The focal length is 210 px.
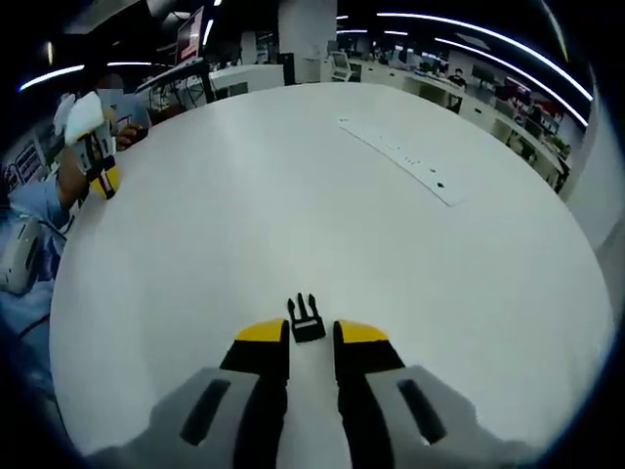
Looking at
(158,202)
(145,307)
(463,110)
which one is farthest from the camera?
(463,110)

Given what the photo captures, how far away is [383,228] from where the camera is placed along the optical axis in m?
0.176

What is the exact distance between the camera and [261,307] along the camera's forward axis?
13.1cm

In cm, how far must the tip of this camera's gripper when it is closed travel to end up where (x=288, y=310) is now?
2.7

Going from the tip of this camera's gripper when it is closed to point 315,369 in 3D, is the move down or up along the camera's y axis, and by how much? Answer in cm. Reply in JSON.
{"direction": "down", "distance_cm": 2.8}

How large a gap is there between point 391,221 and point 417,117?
402mm

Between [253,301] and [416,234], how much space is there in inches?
5.88

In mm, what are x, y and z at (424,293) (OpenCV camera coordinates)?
(85, 47, 135)

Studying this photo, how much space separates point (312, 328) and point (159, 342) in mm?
117

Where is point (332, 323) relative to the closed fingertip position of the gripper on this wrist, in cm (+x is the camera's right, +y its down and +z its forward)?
(0.2, 0.5, -0.3)

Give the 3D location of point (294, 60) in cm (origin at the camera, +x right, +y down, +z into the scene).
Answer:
(-38.0, -375.9, 331.9)

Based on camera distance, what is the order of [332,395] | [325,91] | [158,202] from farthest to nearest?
[325,91], [158,202], [332,395]

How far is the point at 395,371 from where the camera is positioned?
2.38 inches

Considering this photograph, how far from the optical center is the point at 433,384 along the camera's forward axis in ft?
0.153

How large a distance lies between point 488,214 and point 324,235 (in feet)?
0.718

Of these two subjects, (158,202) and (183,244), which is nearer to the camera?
(183,244)

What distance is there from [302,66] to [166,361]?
15.956 feet

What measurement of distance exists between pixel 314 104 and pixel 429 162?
314 millimetres

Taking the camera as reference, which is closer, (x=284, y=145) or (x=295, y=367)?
(x=295, y=367)

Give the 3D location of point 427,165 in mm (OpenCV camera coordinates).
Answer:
(166, -95, 251)

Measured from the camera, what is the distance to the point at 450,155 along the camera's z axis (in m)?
0.282

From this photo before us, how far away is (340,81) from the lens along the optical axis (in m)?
2.596

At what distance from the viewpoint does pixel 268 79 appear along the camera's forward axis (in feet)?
5.252

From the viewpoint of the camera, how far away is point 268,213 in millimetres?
188

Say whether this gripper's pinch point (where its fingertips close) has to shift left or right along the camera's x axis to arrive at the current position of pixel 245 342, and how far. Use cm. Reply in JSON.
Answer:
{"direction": "left", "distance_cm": 4.2}

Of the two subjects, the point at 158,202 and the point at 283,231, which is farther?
the point at 158,202

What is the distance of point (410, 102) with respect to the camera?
1.744 feet
